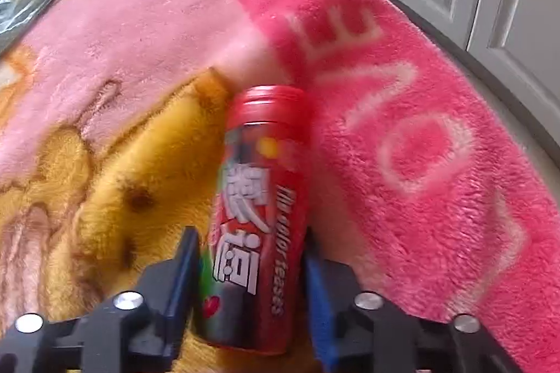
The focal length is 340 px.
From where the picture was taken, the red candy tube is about 10 cm away.
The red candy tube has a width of 3 cm.
